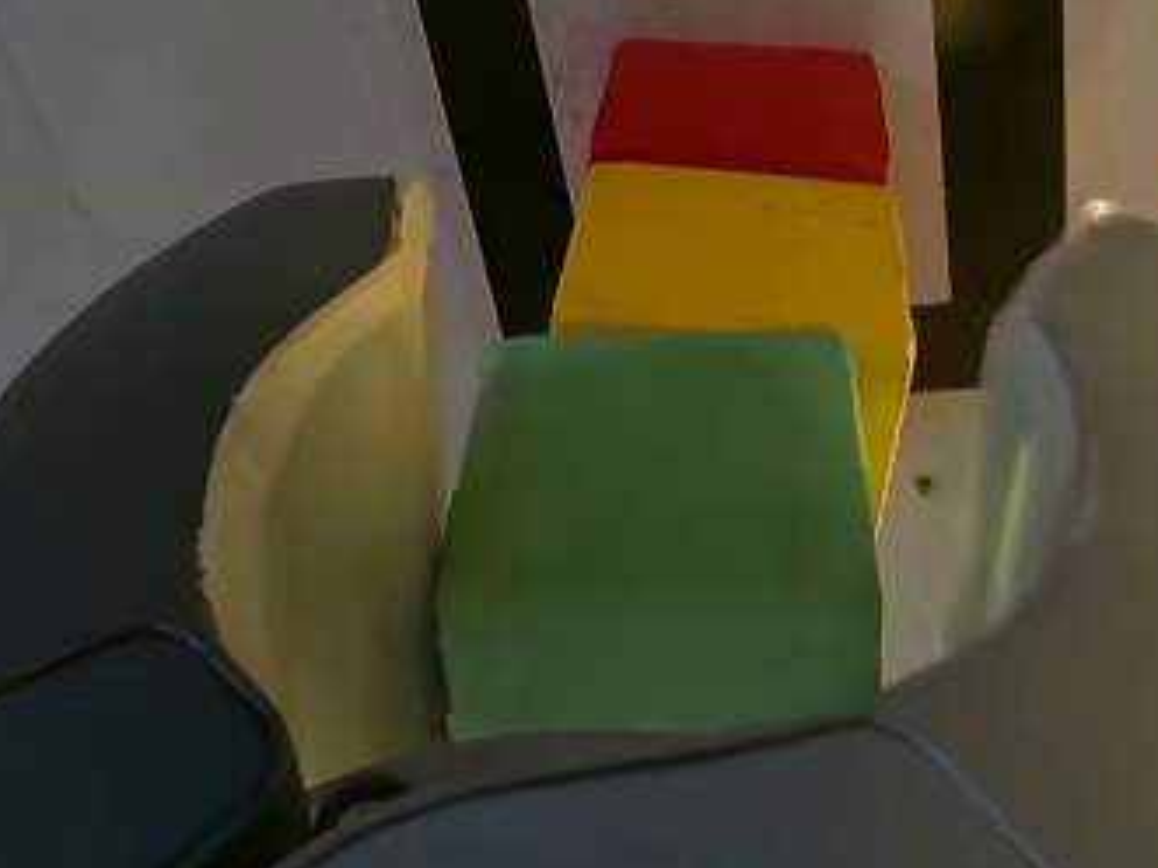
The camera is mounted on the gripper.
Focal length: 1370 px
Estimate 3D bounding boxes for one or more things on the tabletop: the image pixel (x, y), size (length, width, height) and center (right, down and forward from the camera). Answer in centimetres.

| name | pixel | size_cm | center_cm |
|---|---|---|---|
| red block | [760, 110] | [3.9, 0.5, 3.9] | [2.4, -5.0, 20.2] |

